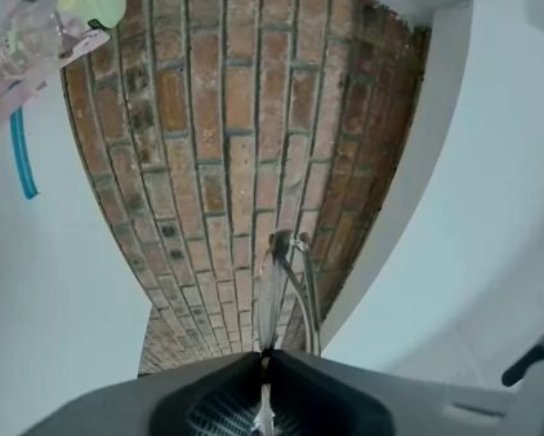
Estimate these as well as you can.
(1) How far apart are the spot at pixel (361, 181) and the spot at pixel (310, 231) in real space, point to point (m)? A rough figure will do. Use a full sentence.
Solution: A string stretched from the spot at pixel (361, 181) to the spot at pixel (310, 231) would measure 0.19 metres.
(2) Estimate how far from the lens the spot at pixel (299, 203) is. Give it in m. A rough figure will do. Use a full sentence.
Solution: From where the picture was taken, the spot at pixel (299, 203) is about 0.48 metres away.
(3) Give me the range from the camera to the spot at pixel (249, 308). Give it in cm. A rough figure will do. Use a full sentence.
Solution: Along the camera's viewing axis, the spot at pixel (249, 308) is 70 centimetres out.
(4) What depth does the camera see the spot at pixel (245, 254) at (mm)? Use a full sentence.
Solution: The spot at pixel (245, 254) appears at a camera distance of 536 millimetres.
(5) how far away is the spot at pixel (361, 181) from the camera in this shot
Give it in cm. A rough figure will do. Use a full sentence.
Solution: Measured from the camera, the spot at pixel (361, 181) is 48 centimetres away.
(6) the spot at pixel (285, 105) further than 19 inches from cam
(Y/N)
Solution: N
